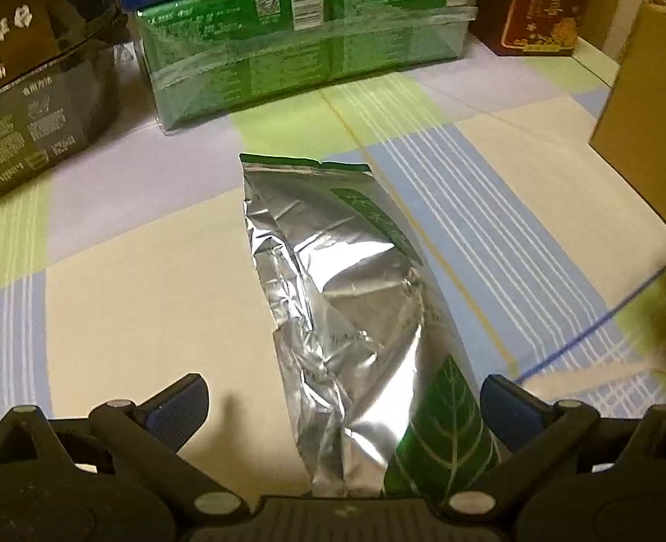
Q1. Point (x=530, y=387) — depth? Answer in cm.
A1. 18.0 centimetres

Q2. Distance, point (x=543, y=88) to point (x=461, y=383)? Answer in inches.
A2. 12.0 inches

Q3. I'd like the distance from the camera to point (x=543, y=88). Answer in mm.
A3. 327 millimetres

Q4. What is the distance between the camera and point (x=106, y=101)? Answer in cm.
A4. 26.8 centimetres

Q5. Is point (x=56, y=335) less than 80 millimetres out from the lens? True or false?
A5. false

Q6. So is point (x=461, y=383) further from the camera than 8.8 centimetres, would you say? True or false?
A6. true

